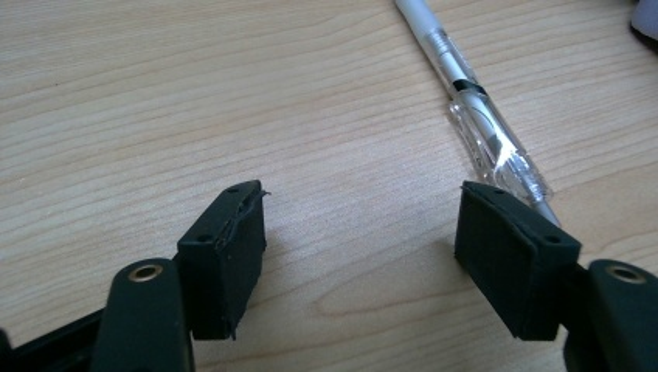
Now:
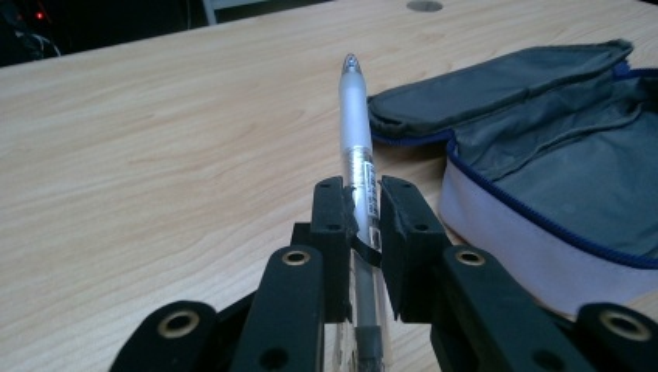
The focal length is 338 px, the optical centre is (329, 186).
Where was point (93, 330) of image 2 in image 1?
[221, 84]
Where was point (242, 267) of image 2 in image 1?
[385, 50]
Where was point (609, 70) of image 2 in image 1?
out of view
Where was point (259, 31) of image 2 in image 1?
out of view
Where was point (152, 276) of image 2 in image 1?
[280, 45]
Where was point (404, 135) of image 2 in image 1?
out of view
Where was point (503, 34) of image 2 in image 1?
out of view
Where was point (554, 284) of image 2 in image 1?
out of view
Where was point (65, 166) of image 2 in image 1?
out of view
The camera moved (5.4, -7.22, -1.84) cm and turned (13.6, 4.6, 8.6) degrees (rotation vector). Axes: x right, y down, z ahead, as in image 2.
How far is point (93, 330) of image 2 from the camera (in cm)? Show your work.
Same point in image 1: (221, 84)
Lens distortion: small
Without the rotation = (221, 84) rotated by (-13.6, -4.6, -8.6) degrees = (187, 184)
Shift in y = 184 − 330 = -146 px
Pixels from centre = 184 − 186 = -2 px
Depth = (focal length × move down − pixels from centre × move ahead) ÷ shift = (338 × (-7.22) − (-2) × (-1.84)) ÷ (-146) = (-2440.36 − 3.68) ÷ (-146) = -2444.04 ÷ (-146) = 16.7 cm
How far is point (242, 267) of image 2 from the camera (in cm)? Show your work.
Same point in image 1: (385, 50)
Lens distortion: small
Without the rotation = (385, 50) rotated by (-13.6, -4.6, -8.6) degrees = (341, 133)
Shift in y = 133 − 267 = -134 px
Pixels from centre = 133 − 186 = -53 px
Depth = (focal length × move down − pixels from centre × move ahead) ÷ shift = (338 × (-7.22) − (-53) × (-1.84)) ÷ (-134) = (-2440.36 − 97.52) ÷ (-134) = -2537.88 ÷ (-134) = 18.9 cm
